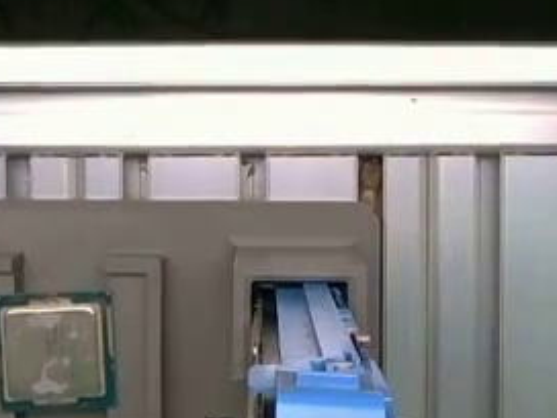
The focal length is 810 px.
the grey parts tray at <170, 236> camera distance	0.267 meters
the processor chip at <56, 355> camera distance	0.260 meters
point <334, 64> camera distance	0.272 meters
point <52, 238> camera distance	0.265 meters
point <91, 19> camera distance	1.093 meters
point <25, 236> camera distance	0.264 meters
